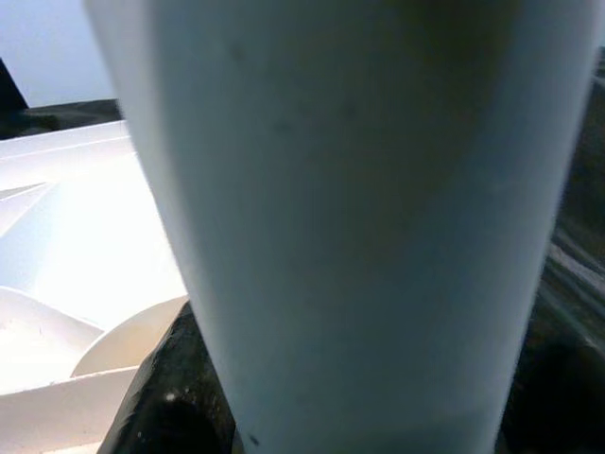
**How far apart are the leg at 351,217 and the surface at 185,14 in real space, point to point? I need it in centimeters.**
2.8

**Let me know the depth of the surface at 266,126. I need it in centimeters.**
4.2

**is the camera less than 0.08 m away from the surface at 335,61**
yes

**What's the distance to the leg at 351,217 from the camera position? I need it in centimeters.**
4.5

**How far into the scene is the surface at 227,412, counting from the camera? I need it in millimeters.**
60

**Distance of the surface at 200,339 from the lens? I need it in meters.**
0.063

